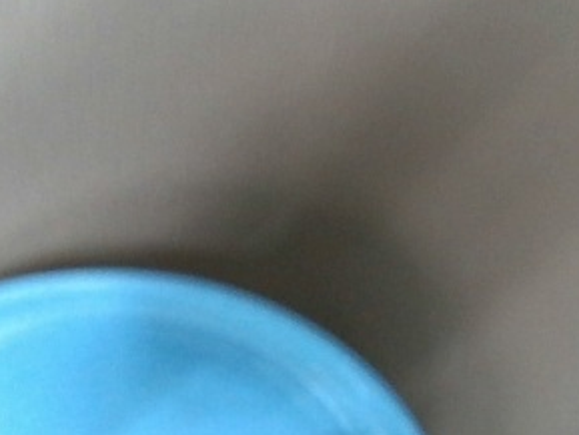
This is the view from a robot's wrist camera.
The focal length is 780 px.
**Please compute the straight-line distance between the point at x=441, y=95 and the point at x=263, y=281. In mm, please. Roughly is fine.**
73

**Between the point at x=445, y=175 and the point at x=277, y=11, what's the distance in mm? Roughly is fine.**
65

**What's the depth to the point at x=439, y=255 in mm? Roughly is fine.**
229

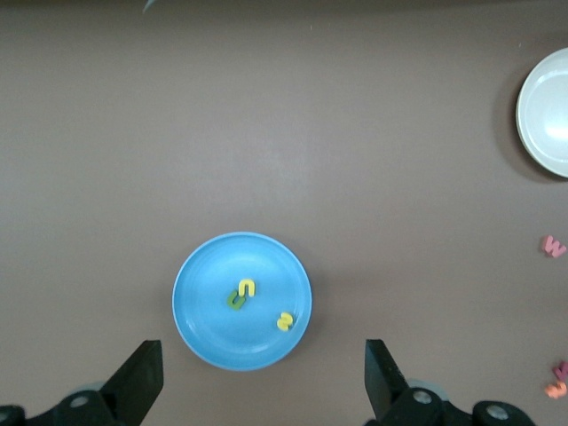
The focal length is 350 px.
**Please compute the straight-line distance between the point at x=448, y=90 and the point at x=445, y=150. In mm, please. Roughly is fine.**
93

**Between the point at x=469, y=253 and the point at x=352, y=238, what's the distance in mm? Roughly is fine.**
185

**What's the depth to the point at x=469, y=253 in mm? Roughly is fine.**
530

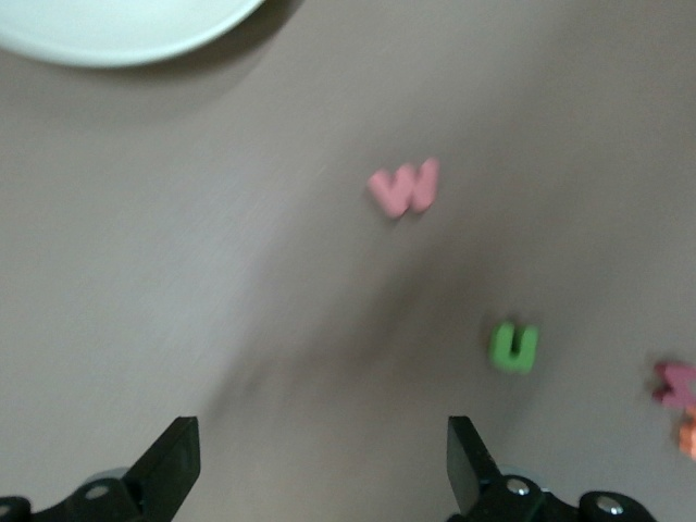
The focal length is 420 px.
**Please compute the straight-line distance between the point at x=305, y=338 and the point at x=206, y=126. In mm, please. Roughly is fine.**
121

**Between the point at x=587, y=176 and the point at x=60, y=326, what's the distance in mm? Roughly is fine.**
293

**What's the depth to the point at x=258, y=135 in mm? Roughly is fine.**
218

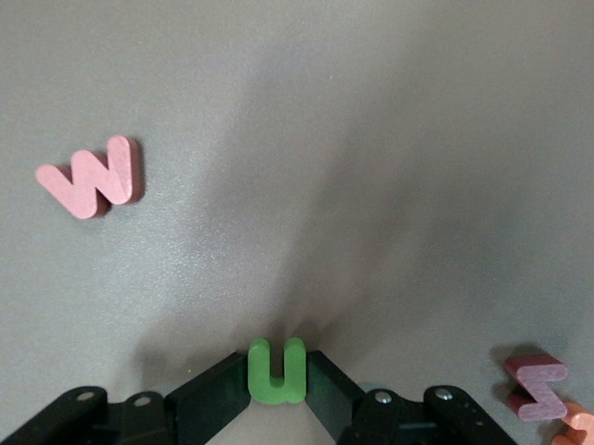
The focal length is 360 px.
**Please compute the straight-line distance between the point at x=105, y=279 and the point at x=257, y=225. In mm, please. Roughly is fine.**
64

**Between the point at x=451, y=44 and the point at x=402, y=216, what's the distance in mm? Roughly is fine.**
72

**What's the depth to the point at x=533, y=177 in mm? Roughly is fine.**
148

